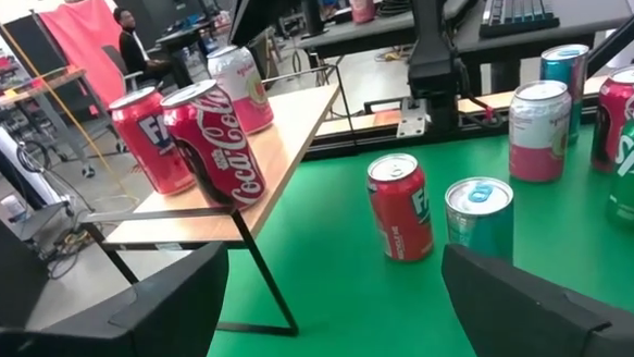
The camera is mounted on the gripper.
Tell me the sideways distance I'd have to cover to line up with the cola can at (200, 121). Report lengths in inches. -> 3.9 left
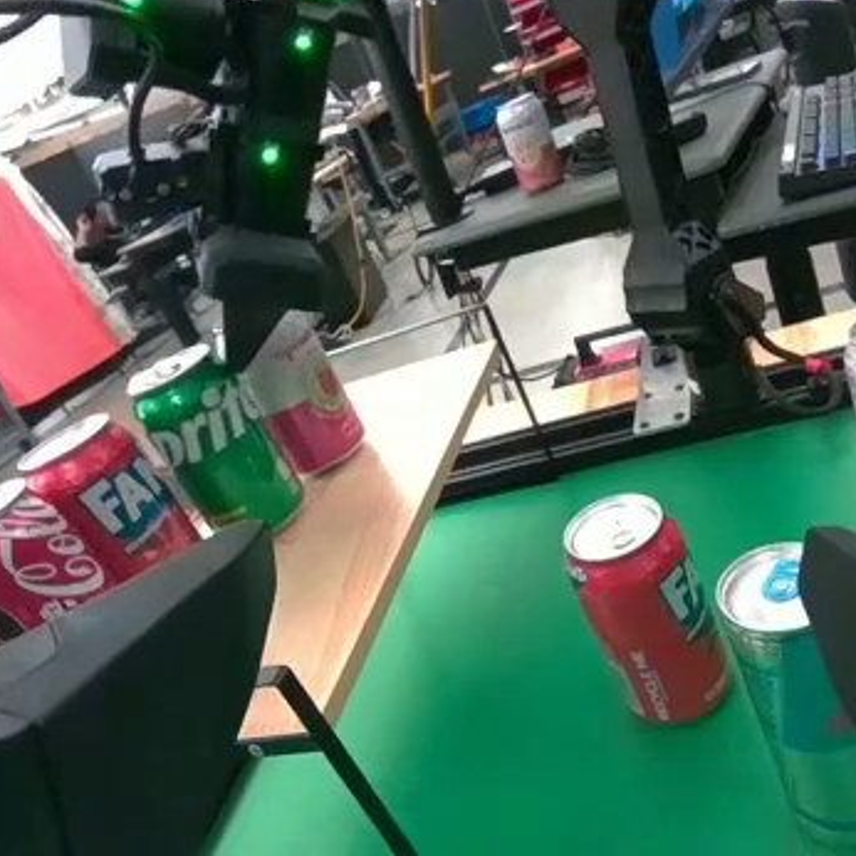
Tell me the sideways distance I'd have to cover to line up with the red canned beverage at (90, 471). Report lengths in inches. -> 8.4 left
